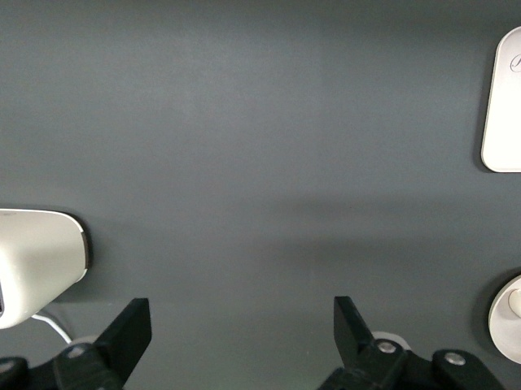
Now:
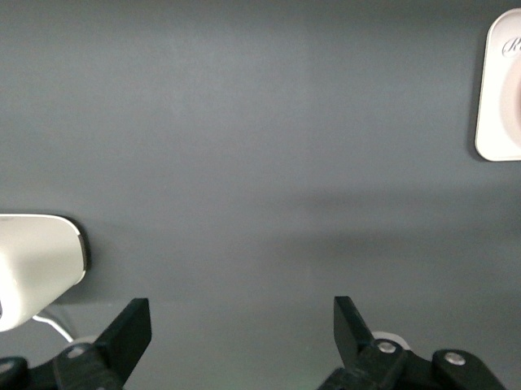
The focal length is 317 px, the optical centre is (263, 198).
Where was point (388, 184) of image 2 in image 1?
[395, 192]
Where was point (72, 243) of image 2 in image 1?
[75, 240]
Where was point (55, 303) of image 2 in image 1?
[55, 301]
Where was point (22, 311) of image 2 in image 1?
[23, 309]
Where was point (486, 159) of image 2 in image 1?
[491, 170]
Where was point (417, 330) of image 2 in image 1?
[417, 337]
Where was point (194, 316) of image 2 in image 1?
[196, 318]
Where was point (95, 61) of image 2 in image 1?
[107, 57]
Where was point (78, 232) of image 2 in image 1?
[81, 229]
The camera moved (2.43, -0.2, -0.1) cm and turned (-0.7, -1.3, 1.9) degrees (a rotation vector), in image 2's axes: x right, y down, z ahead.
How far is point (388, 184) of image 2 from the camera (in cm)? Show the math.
Match in image 1: (395, 192)
Lens distortion: small
Without the rotation = (395, 192) rotated by (0.7, 1.3, -1.9) degrees = (403, 184)
Shift in x = 403 - 388 = 15 px
Pixels from centre = 403 - 263 = 140 px
Depth = (focal length * move right - pixels from centre * move ahead) / shift = (317 * 2.43 - 140 * (-0.1)) / 15 = (770.31 - (-14)) / 15 = 784.31 / 15 = 52.3 cm
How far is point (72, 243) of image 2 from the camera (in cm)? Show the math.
Match in image 1: (75, 240)
Lens distortion: small
Without the rotation = (75, 240) rotated by (0.7, 1.3, -1.9) degrees = (86, 242)
Shift in x = 86 - 72 = 14 px
Pixels from centre = 86 - 263 = -177 px
Depth = (focal length * move right - pixels from centre * move ahead) / shift = (317 * 2.43 - (-177) * (-0.1)) / 14 = (770.31 - 17.7) / 14 = 752.61 / 14 = 53.8 cm
